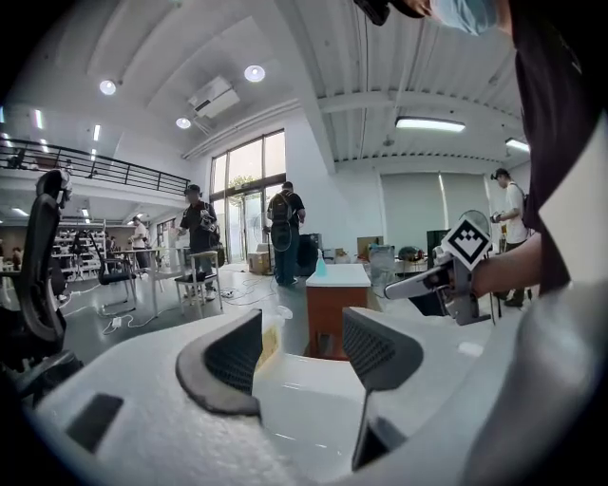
What's the camera's distance to the surface at (301, 326)?
1.19m
At what distance from the camera does the bottle at (272, 337) appear?
0.28m
Give the depth of the surface at (263, 359) relative to the camera.
0.25m
